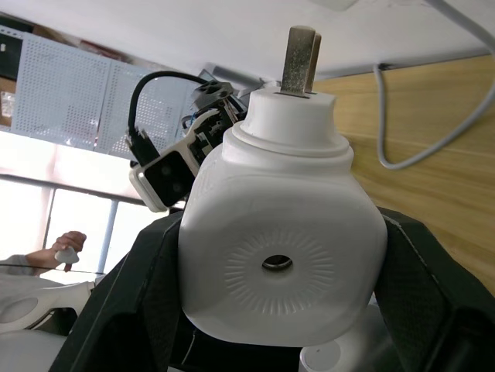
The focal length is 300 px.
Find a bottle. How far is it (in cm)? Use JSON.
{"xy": [282, 235], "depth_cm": 7.7}
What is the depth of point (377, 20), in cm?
32.5
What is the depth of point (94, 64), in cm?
114.3
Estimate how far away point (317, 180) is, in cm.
7.5
